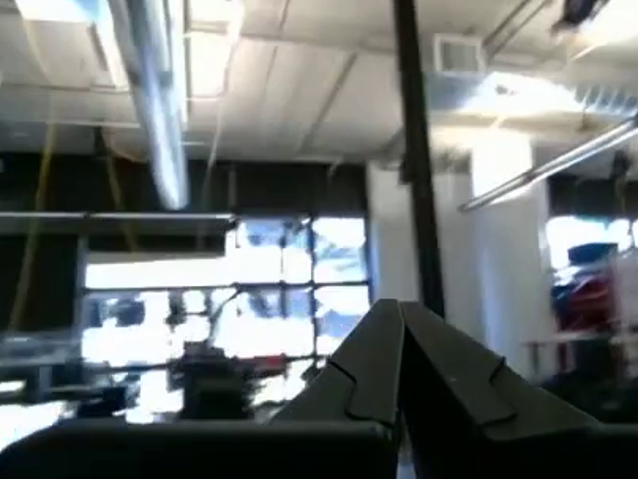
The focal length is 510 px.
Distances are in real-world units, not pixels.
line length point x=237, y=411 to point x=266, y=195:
3.68 m
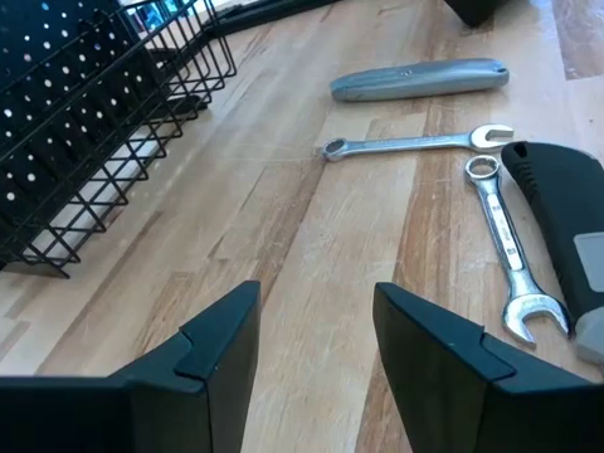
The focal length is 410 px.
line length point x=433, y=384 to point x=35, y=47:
0.44 m
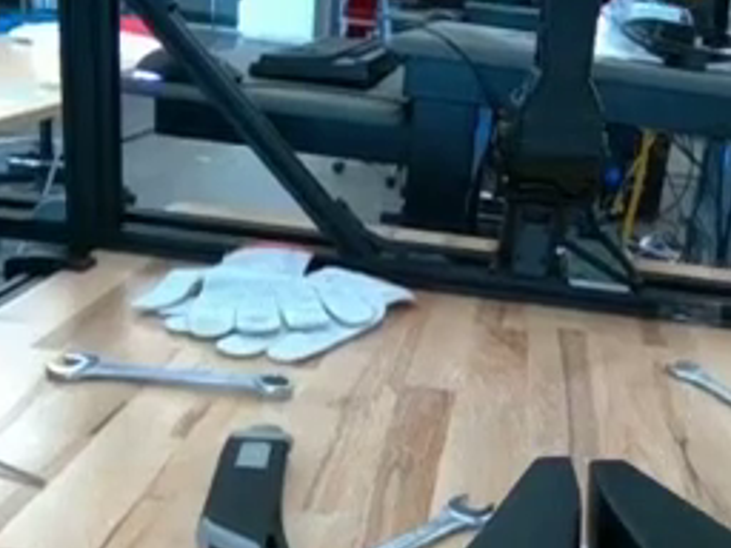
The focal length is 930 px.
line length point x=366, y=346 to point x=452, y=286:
0.14 m
